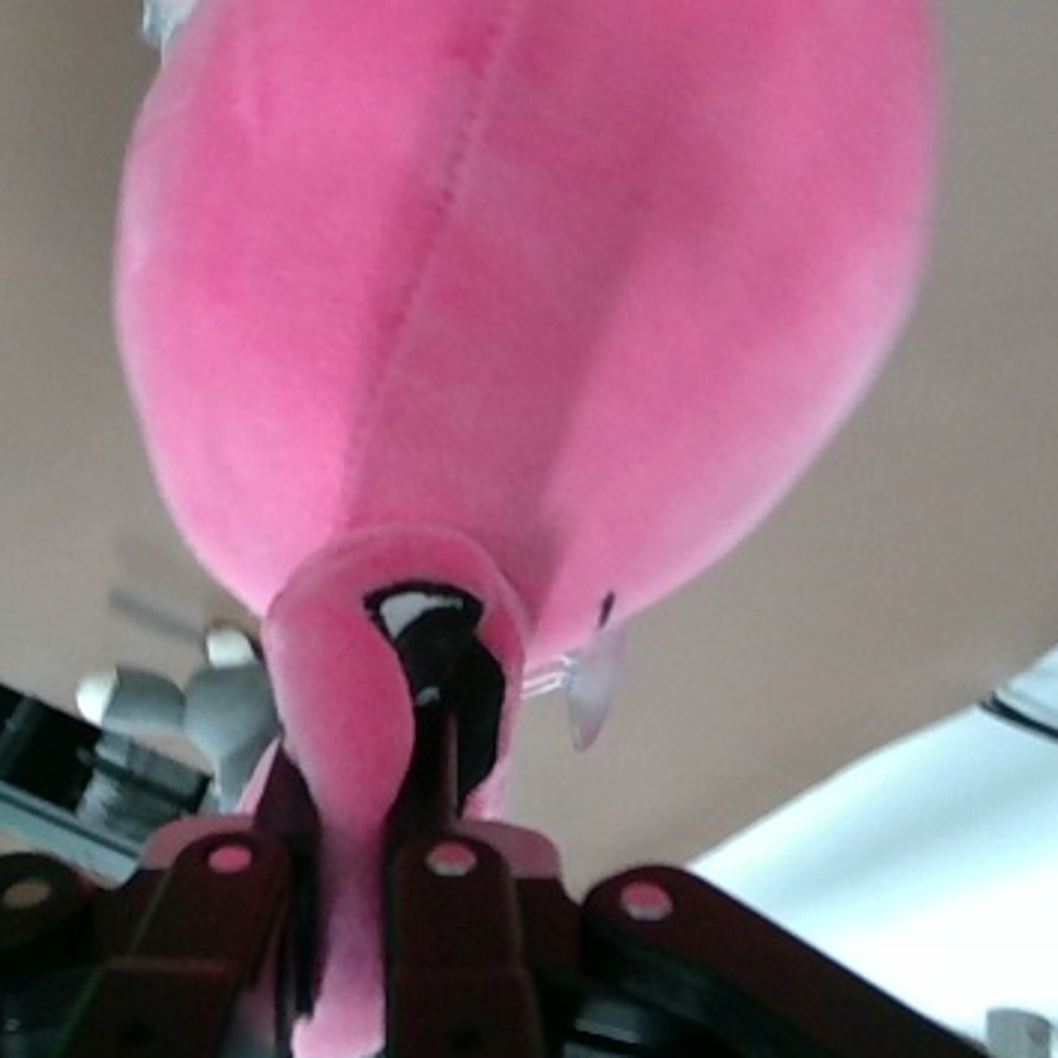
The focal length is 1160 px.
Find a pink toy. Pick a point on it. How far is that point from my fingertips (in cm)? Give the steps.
Where the fingertips would meet: at (369, 824), depth ≈ 16.4 cm
Pink toy: at (524, 195), depth ≈ 16.0 cm
Ahead = object depth − fingertip depth = 16.0 − 16.4 = -0.4 cm
Right of the fingertips ≈ 2.2 cm
Down from the fingertips ≈ -8.8 cm
Straight-line distance = √(ahead² + right² + down²) = √((-0.4)² + 2.2² + (-8.8)²) = 9.1 cm
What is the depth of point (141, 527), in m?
1.00
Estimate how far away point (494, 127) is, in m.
0.16
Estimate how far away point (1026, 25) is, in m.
0.45
